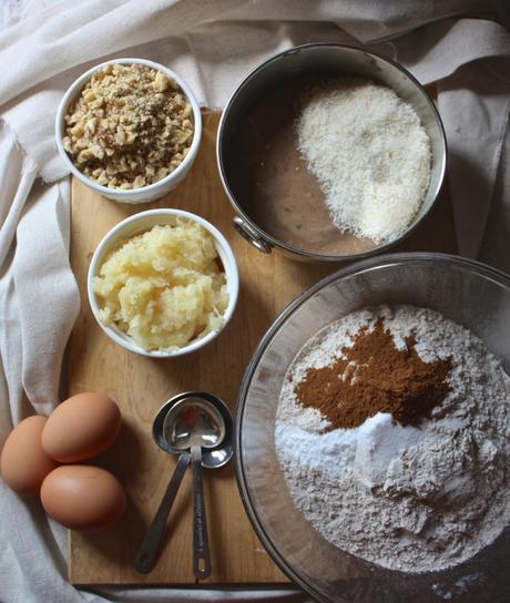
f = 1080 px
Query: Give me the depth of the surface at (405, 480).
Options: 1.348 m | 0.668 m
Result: 0.668 m
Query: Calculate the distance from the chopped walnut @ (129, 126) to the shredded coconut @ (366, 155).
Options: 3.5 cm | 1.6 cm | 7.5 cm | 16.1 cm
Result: 16.1 cm
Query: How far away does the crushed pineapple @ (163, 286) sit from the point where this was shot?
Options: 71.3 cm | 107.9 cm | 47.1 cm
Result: 71.3 cm
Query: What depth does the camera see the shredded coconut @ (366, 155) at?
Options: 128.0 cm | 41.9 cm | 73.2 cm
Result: 73.2 cm
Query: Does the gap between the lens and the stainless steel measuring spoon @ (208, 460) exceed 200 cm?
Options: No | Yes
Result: No
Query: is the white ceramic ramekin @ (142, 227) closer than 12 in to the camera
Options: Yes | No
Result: No
